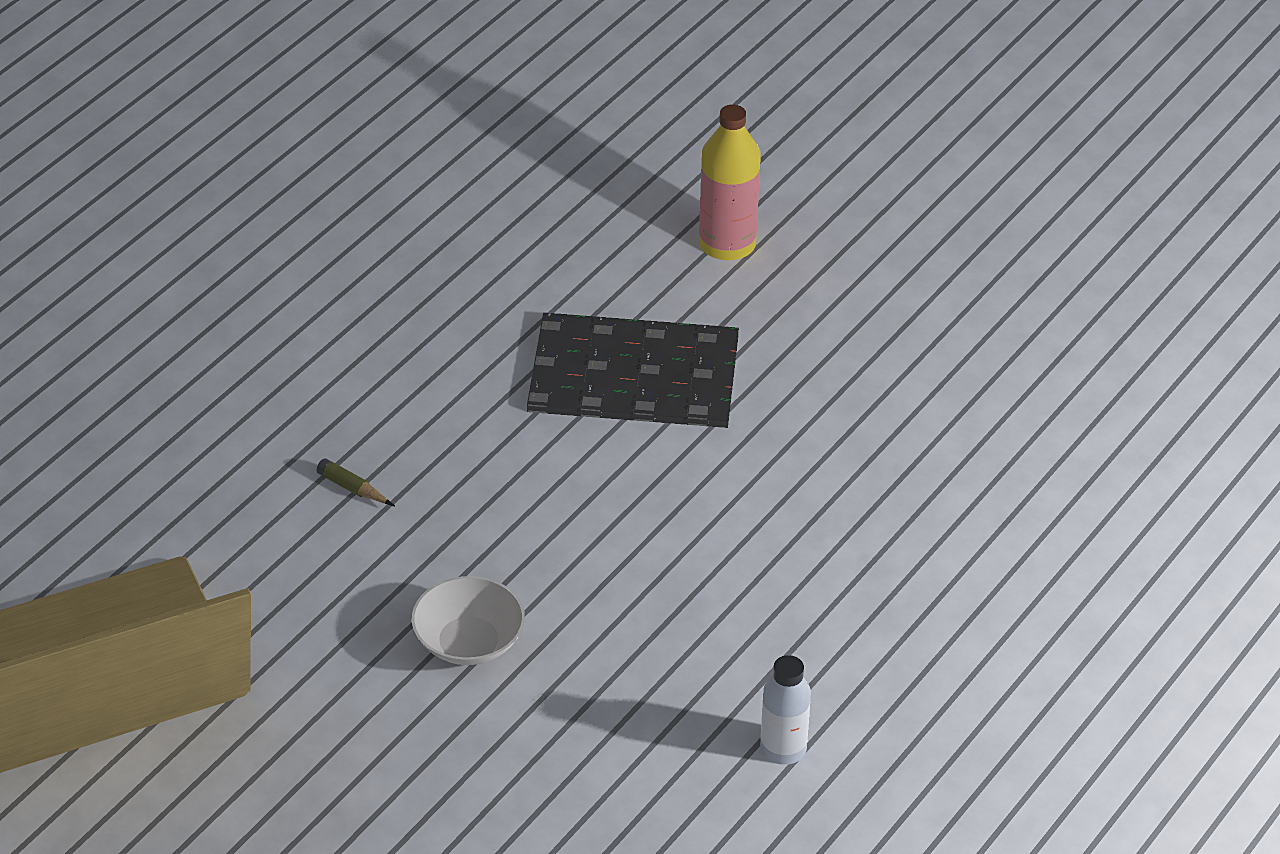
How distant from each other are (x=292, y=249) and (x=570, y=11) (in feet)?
1.836

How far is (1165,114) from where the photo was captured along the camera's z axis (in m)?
4.177

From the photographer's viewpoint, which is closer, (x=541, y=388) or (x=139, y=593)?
(x=139, y=593)

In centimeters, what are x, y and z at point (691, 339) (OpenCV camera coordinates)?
(5.8, -9.9, 385.7)

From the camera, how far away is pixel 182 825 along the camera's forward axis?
132.16 inches

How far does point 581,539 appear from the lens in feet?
11.958

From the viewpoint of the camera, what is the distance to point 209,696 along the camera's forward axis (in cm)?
344.8

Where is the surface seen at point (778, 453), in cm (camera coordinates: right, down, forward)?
(15.2, 2.9, 374.3)

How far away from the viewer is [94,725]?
3.400 metres

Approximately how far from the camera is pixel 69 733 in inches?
133.58

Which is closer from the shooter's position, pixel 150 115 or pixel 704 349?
pixel 704 349

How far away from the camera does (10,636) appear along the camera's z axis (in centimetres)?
351.7

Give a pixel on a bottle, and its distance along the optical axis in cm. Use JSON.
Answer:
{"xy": [729, 188], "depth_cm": 389.5}

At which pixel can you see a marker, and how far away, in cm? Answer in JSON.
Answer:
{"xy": [350, 481], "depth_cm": 367.8}

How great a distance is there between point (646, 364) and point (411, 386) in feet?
0.867

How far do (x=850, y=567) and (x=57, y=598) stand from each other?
834 millimetres

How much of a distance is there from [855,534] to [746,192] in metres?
0.471

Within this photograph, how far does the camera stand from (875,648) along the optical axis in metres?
3.539

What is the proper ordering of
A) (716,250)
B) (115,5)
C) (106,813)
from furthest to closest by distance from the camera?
(115,5) > (716,250) > (106,813)
